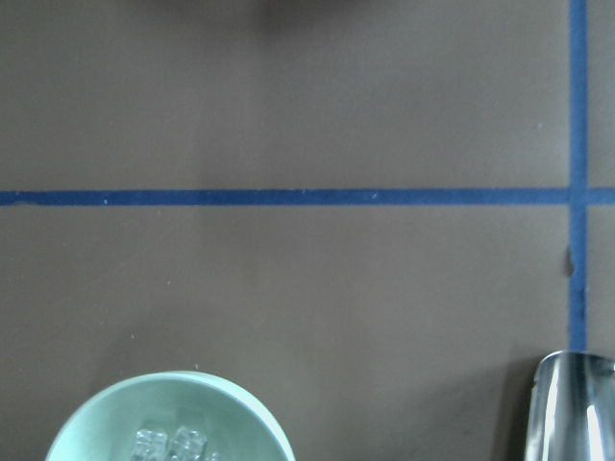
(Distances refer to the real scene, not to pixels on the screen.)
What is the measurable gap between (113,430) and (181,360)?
0.180ft

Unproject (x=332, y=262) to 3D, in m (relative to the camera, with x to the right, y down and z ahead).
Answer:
(0.015, 0.021, 0.273)

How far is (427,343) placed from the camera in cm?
26.6

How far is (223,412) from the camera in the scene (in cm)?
26.6

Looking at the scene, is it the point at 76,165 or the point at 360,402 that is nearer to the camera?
the point at 360,402

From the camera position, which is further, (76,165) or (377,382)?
(76,165)

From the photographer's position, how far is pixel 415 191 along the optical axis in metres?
0.270

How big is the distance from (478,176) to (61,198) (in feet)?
0.863

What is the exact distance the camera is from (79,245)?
0.286 meters

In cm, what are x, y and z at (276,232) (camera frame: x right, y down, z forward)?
(-2.0, 0.2, 27.6)

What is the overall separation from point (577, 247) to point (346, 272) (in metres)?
0.136

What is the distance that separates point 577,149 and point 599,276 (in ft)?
0.249

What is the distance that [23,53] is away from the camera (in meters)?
0.294

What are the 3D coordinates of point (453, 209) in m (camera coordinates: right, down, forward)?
(0.087, -0.012, 0.268)

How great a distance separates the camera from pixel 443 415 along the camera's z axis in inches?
10.38

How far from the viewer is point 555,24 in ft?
0.876

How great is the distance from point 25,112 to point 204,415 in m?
0.228

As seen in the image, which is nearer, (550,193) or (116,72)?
(550,193)

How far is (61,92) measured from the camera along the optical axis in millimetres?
291

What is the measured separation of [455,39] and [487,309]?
0.165 meters

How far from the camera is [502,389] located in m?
0.261
